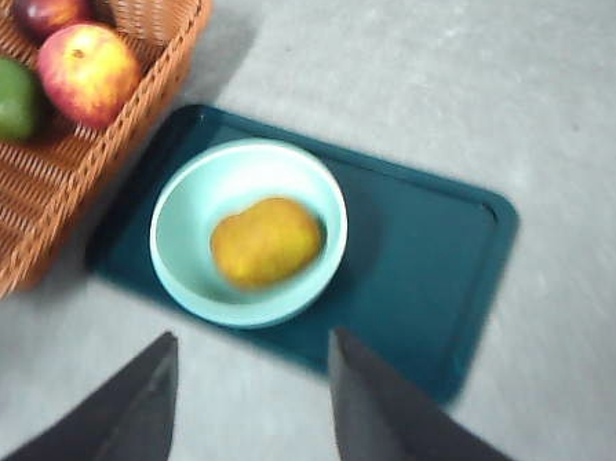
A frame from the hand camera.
Query: Taking max over x of the image's centre point and the dark tray at (412, 286), which would be picked, the centre or the object?
(a) the object (b) the centre
Result: a
Query: Of right or left, which half of the picture lacks the part of the dark tray at (412, 286)?
(a) left (b) right
Result: a
